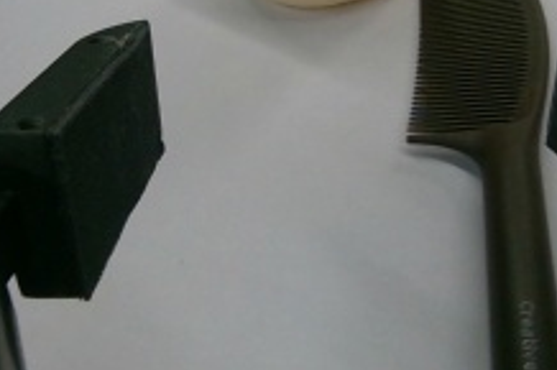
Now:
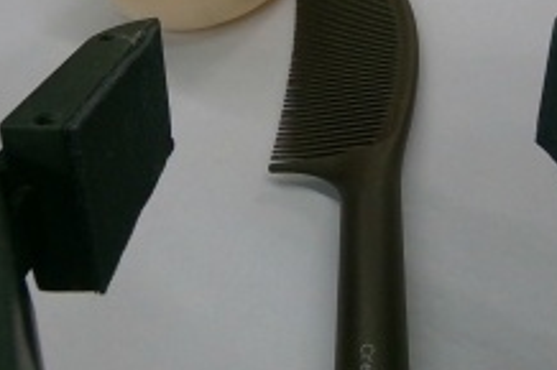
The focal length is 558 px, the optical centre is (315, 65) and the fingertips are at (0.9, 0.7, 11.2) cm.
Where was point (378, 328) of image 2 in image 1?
[533, 287]
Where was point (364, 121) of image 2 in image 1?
[498, 100]
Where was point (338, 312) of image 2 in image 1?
[489, 273]
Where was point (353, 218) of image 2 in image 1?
[498, 191]
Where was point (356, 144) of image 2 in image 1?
[493, 121]
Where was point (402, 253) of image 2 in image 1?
[546, 226]
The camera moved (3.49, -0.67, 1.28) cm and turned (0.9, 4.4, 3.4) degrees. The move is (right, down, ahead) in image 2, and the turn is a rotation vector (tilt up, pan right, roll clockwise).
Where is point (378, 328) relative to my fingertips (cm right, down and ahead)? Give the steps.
Same point in image 1: (533, 287)
Lens distortion: small
With the camera's turn undone = (533, 287) rotated by (-0.9, -4.4, -3.4) degrees = (499, 279)
Parallax in x = 499 − 378 = 121 px
Pixels from centre = 499 − 315 = 184 px
Depth = (focal length × move right − pixels from centre × move ahead) ÷ parallax = (558 × 3.49 − 184 × 1.28) ÷ 121 = (1947.42 − 235.52) ÷ 121 = 1711.9 ÷ 121 = 14.1 cm
Right of the camera = (x − centre x) × depth ÷ focal length = (378 − 315) × 14.1 ÷ 558 = 1.6 cm
Down from the camera = (y − centre y) × depth ÷ focal length = (328 − 65) × 14.1 ÷ 558 = 6.6 cm
Offset = (right, down, depth) − fingertips = (1.6, 6.6, 14.1) − (0.9, 0.7, 11.2) = (0.7, 5.9, 2.9) cm
If I closed now, would that point be between the fingertips? no
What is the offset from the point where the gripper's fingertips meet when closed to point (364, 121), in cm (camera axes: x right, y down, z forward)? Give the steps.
Same point in image 1: (498, 100)
Lens distortion: small
With the camera's turn undone = (498, 100) rotated by (-0.9, -4.4, -3.4) degrees = (454, 99)
Parallax in x = 454 − 364 = 90 px
Pixels from centre = 454 − 315 = 139 px
Depth = (focal length × move right − pixels from centre × move ahead) ÷ parallax = (558 × 3.49 − 139 × 1.28) ÷ 90 = (1947.42 − 177.92) ÷ 90 = 1769.5 ÷ 90 = 19.7 cm
Right of the camera = (x − centre x) × depth ÷ focal length = (364 − 315) × 19.7 ÷ 558 = 1.7 cm
Down from the camera = (y − centre y) × depth ÷ focal length = (121 − 65) × 19.7 ÷ 558 = 2.0 cm
Offset = (right, down, depth) − fingertips = (1.7, 2.0, 19.7) − (0.9, 0.7, 11.2) = (0.8, 1.3, 8.5) cm
If I closed now, would that point be between the fingertips? no
